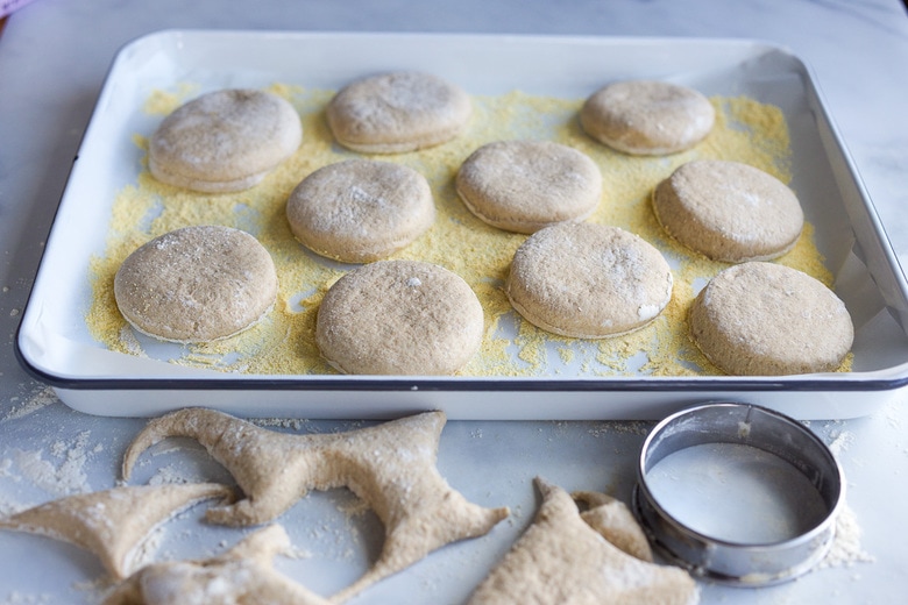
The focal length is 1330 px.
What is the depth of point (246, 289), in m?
0.665
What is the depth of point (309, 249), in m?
0.716
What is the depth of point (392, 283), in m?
0.667
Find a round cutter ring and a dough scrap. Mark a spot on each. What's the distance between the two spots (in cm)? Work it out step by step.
Round cutter ring: pixel (721, 549), depth ≈ 55.0 cm
Dough scrap: pixel (335, 464), depth ≈ 59.3 cm
Offset across the image ≈ 16.6 cm
Depth offset = 59.3 − 55.0 = 4.3 cm
Total distance = √(offset across the image² + depth offset²) = √(16.6² + 4.3²) = 17.1 cm
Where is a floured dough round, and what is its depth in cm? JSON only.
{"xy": [588, 280], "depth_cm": 67.2}
